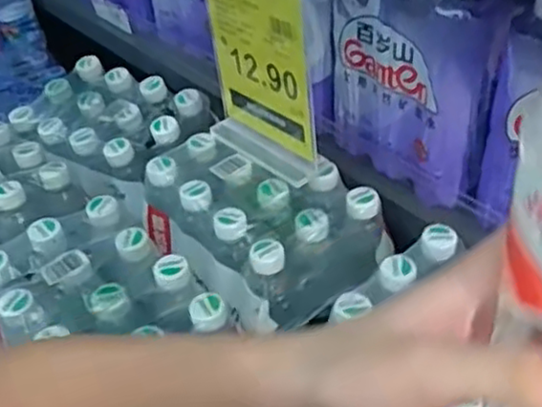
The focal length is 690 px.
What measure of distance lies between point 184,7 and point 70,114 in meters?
0.215

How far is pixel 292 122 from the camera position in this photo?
716 mm

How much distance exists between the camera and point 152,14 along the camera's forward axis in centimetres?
103.3

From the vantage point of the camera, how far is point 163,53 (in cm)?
107.9

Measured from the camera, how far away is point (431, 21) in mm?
608

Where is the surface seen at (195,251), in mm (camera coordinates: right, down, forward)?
(-80, 52, 733)

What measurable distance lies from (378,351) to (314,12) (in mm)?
566

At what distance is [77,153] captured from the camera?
87.9 centimetres

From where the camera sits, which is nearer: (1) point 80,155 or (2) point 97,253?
(2) point 97,253

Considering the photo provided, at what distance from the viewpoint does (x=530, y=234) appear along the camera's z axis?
207mm

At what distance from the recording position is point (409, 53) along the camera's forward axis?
64.6 cm

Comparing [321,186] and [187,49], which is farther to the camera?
[187,49]

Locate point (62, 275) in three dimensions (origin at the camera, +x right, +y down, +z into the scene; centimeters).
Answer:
(-19.8, 7.0, 65.8)

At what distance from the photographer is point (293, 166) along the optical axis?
0.736 metres

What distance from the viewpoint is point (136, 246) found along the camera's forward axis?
681 millimetres

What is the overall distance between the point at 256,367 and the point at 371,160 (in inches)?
20.39

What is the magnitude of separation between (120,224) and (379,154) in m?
0.285

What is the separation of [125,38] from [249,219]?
1.787 feet

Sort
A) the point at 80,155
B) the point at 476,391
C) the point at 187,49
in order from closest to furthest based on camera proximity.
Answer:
the point at 476,391, the point at 80,155, the point at 187,49

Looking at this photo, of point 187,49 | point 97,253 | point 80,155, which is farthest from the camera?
point 187,49

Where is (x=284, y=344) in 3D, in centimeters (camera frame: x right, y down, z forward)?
(0.5, 5.5, 26.3)

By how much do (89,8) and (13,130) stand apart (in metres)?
0.347
